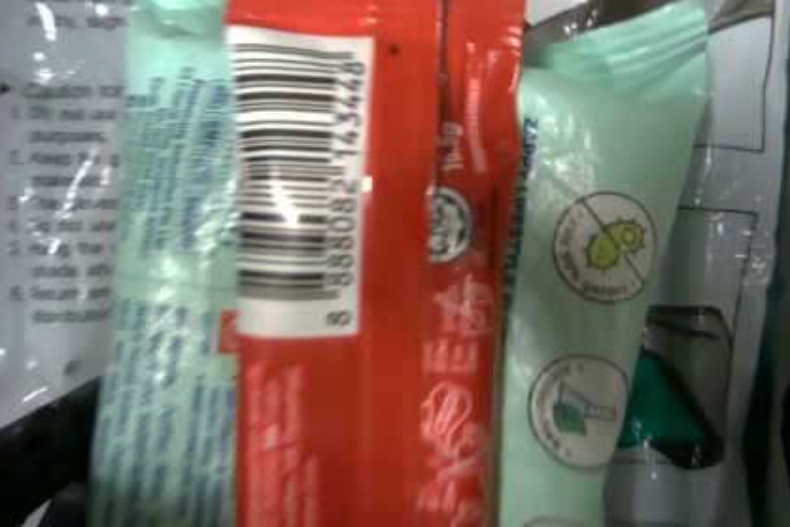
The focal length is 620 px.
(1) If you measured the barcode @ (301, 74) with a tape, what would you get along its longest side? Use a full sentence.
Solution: At its longest, the barcode @ (301, 74) measures roughly 1.2 inches.
